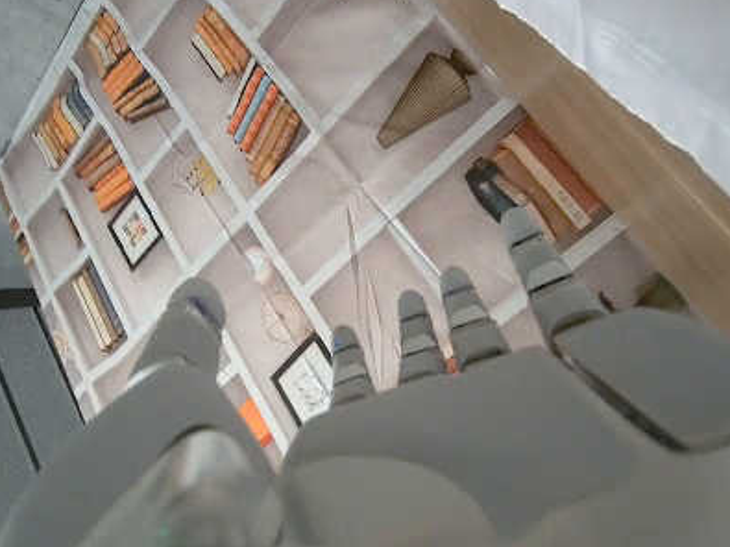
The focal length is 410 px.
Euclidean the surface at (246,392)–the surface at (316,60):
449 millimeters
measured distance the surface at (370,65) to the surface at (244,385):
445 millimeters
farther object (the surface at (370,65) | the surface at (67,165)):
The surface at (67,165)
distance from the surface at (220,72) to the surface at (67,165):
395 millimeters
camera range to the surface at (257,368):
582 millimeters
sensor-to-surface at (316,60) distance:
573 millimeters
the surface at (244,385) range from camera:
588 millimeters
